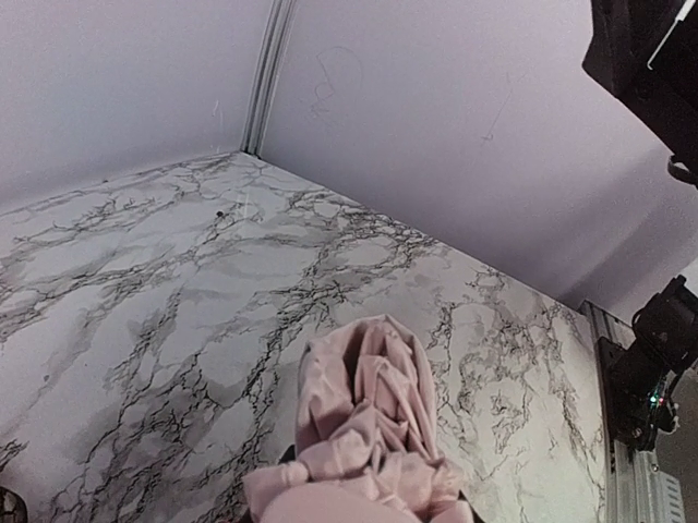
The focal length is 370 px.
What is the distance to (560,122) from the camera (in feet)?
1.583

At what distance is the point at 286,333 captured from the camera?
1.025ft

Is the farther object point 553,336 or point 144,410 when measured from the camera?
point 553,336

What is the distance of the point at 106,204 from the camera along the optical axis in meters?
0.399

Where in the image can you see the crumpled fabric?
(365, 418)

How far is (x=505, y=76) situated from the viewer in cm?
49.6

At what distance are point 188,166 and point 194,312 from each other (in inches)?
14.41

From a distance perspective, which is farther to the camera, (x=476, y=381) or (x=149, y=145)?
(x=149, y=145)

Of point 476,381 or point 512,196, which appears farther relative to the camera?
point 512,196

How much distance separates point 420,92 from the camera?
568mm

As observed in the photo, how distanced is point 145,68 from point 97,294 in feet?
1.250

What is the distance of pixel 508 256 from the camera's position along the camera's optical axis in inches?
23.56

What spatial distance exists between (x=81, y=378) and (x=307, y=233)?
12.74 inches

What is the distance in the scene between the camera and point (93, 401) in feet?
0.645

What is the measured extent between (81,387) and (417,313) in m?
0.325

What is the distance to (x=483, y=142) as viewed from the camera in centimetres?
55.2

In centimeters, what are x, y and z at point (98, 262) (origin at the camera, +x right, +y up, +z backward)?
(-26.0, 0.7, -31.0)

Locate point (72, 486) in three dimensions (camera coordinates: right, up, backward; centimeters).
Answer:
(-16.6, -12.8, -14.5)
